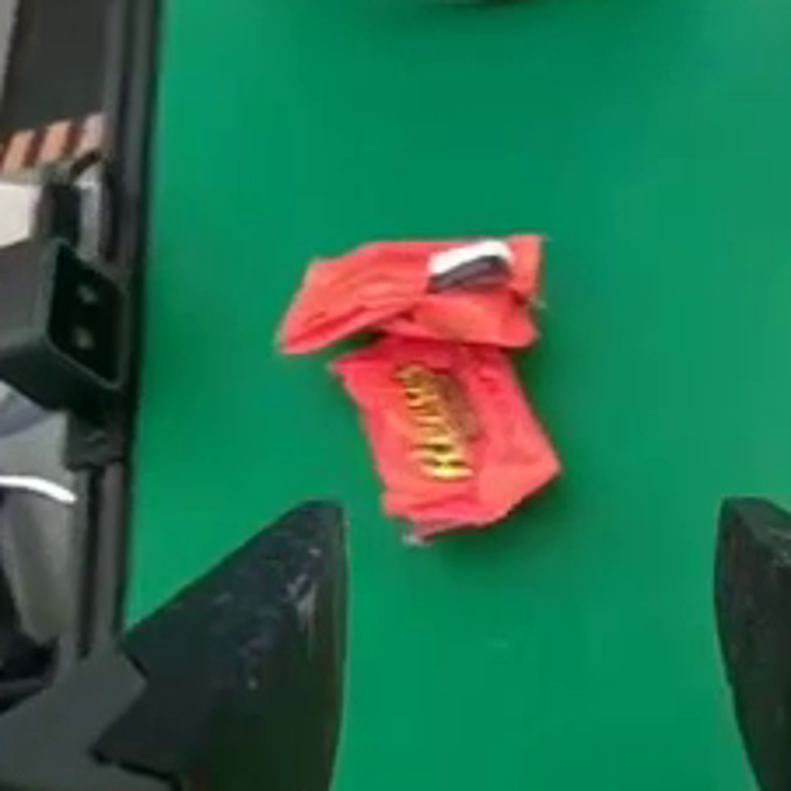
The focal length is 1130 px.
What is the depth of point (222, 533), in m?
0.37
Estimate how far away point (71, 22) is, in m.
1.77
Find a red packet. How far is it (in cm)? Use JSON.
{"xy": [460, 449], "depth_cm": 33.5}
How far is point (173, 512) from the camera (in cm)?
37.6
